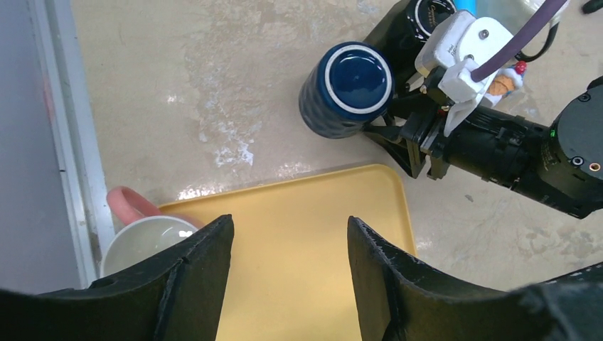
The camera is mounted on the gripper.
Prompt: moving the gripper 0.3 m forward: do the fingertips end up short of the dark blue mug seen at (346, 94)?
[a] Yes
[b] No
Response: [b]

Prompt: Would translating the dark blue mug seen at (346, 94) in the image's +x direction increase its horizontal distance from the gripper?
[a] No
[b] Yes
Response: [b]

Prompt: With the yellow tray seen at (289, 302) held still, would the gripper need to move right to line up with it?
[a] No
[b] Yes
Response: [a]

